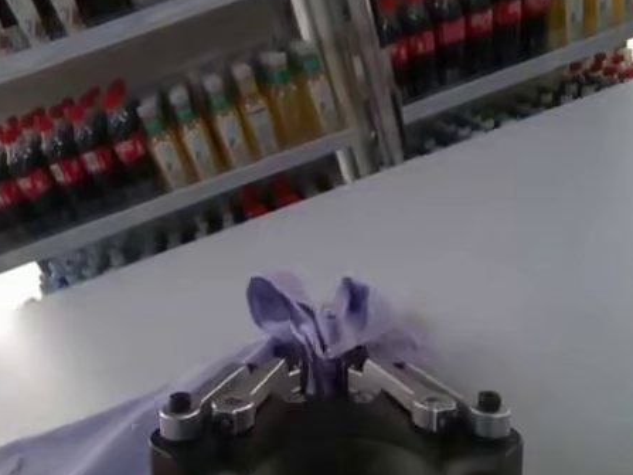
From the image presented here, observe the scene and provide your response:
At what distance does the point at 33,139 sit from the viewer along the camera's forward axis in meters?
0.941

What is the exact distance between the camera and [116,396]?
0.323 metres

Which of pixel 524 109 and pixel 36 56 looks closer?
pixel 36 56

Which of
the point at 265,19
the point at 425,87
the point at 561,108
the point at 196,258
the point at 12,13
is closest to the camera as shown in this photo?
the point at 196,258

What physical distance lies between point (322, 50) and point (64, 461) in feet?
3.110

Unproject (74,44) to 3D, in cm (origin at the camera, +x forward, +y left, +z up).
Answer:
(88.5, 47.7, 37.8)

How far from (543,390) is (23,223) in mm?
1067

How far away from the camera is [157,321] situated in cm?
39.9

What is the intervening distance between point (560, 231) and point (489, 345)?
0.133m

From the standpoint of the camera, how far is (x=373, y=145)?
3.295ft

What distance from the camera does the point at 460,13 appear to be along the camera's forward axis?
1044 mm

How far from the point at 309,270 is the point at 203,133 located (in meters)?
0.690

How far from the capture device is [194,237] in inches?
46.43

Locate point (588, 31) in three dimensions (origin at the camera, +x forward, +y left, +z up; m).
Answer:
(1.125, -0.645, 0.488)

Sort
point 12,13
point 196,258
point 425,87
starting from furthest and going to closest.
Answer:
point 425,87
point 12,13
point 196,258

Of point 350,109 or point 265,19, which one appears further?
point 265,19

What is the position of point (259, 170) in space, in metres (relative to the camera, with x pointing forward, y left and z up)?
(1.027, 0.127, 0.147)

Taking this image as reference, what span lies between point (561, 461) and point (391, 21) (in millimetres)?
984

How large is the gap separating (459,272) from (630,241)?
0.113 metres

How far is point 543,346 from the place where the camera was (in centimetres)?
26.1

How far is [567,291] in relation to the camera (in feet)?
0.967

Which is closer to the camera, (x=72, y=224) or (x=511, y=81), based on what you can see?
(x=72, y=224)

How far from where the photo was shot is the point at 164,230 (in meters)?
1.276
